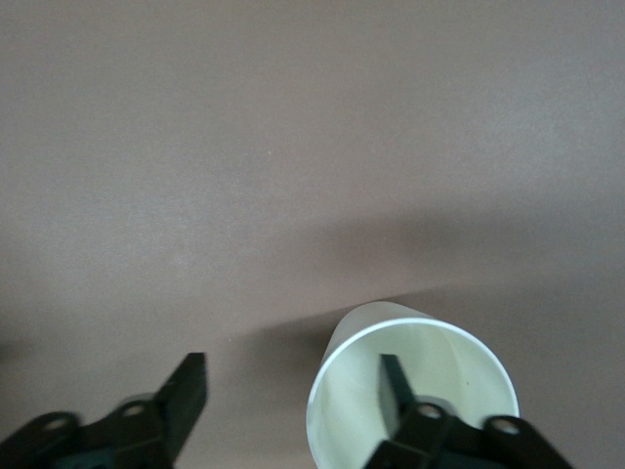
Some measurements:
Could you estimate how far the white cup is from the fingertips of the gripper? ~0.086 m.
